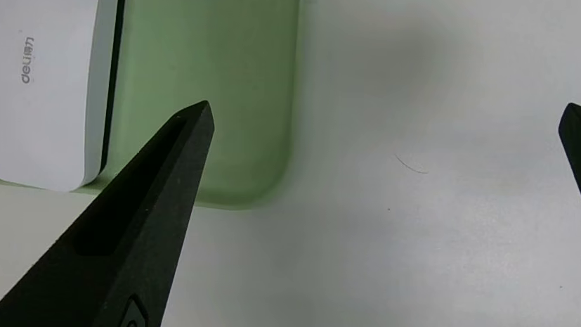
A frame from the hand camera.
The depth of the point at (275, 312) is 260 millimetres.
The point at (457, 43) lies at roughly 225 millimetres from the camera.
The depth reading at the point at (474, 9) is 222 millimetres.
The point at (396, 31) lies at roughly 231 millimetres from the camera.
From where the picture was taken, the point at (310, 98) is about 243 millimetres away.
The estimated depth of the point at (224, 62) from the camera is 249 millimetres.
